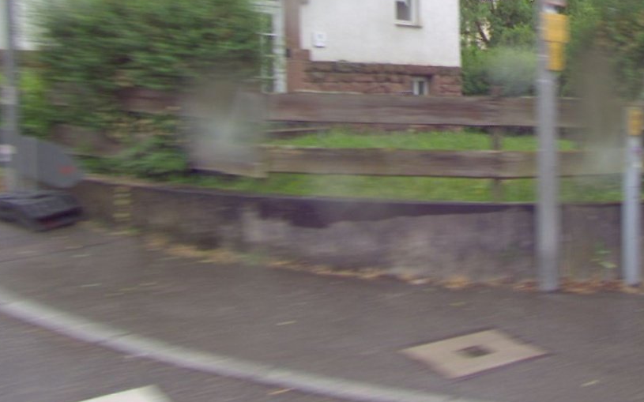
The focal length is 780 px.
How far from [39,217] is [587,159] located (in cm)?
472

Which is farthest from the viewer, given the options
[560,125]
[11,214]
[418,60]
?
[418,60]

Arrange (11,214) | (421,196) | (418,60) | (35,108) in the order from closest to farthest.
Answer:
1. (421,196)
2. (11,214)
3. (35,108)
4. (418,60)

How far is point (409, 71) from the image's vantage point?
17.5 m

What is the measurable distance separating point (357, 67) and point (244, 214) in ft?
34.5

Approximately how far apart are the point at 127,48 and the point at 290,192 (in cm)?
228

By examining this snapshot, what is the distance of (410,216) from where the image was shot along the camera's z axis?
19.8 feet

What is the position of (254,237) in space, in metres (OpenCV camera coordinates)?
(-0.51, 0.27, 6.35)

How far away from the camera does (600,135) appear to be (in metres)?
7.72

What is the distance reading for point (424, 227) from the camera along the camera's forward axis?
6.02 m

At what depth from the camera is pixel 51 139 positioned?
332 inches

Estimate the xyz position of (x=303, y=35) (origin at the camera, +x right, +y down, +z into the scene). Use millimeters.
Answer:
(-344, -3137, 15442)

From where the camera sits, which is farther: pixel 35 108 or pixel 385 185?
pixel 35 108

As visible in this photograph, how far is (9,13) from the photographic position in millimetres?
6972

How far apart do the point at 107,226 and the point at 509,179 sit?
362 cm

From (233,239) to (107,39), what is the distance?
2419mm

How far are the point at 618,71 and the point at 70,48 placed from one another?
537cm

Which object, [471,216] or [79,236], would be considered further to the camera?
[79,236]

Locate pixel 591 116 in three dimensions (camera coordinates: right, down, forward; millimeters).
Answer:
(2389, -709, 6674)

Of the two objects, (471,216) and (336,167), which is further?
(336,167)

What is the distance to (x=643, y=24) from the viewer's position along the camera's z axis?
278 inches

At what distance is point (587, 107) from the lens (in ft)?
21.8

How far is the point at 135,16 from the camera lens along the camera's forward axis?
7.22m
